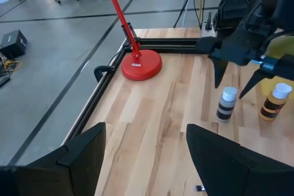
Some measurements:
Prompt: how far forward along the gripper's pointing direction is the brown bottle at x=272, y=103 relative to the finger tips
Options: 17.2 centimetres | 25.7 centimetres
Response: 25.7 centimetres

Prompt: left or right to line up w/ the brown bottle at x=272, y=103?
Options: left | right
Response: right

